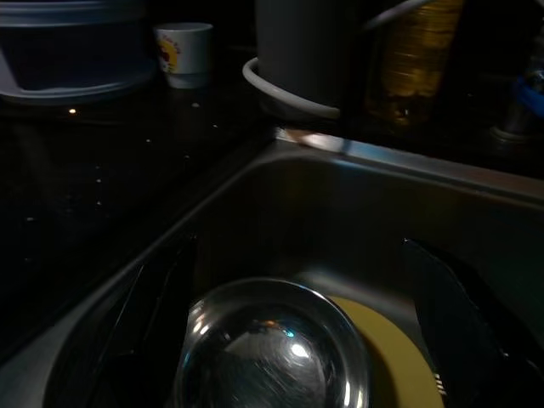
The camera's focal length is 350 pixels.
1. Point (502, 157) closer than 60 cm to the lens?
Yes
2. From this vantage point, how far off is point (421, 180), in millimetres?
372 mm
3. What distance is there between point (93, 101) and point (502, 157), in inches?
20.0 in
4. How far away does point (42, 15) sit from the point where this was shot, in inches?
16.4 in
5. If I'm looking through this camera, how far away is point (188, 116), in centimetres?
42.6 cm
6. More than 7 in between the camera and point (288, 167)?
Yes
